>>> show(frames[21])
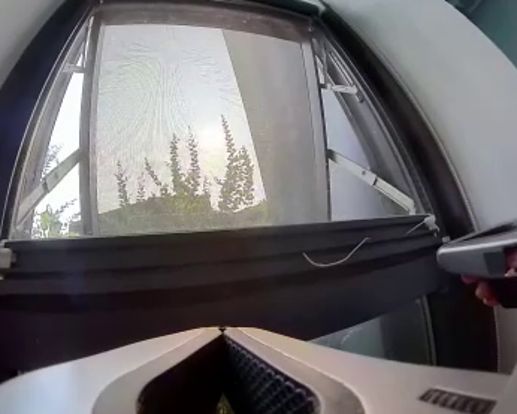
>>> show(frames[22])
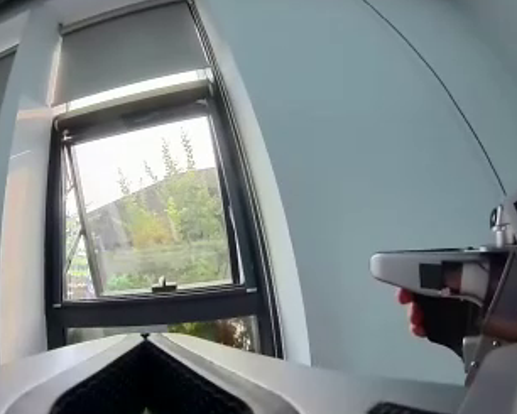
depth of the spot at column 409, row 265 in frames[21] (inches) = 13
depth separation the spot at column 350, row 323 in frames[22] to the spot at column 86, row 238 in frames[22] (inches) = 16
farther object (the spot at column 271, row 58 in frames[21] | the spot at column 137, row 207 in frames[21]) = spot at column 271, row 58 in frames[21]
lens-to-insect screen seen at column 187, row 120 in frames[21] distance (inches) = 22
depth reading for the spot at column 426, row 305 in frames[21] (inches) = 16
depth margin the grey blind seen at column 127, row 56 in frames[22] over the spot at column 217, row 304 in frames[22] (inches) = 8
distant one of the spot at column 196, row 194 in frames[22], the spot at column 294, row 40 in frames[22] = spot at column 196, row 194 in frames[22]
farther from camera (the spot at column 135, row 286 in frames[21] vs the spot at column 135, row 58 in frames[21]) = spot at column 135, row 58 in frames[21]
